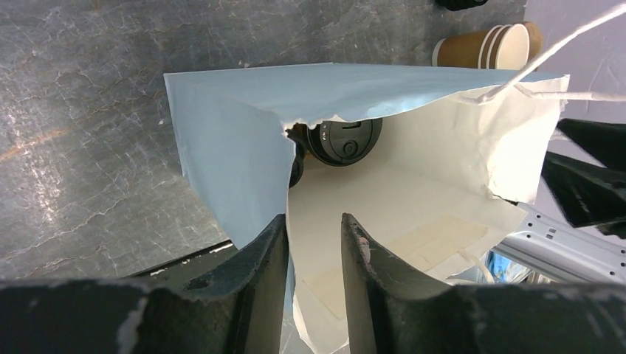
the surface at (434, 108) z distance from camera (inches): 11.9
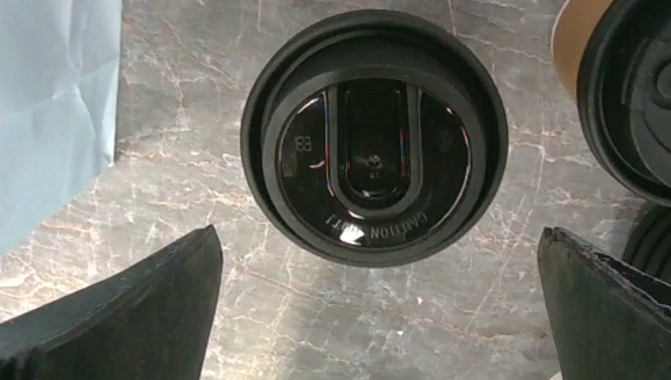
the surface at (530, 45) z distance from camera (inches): 10.4
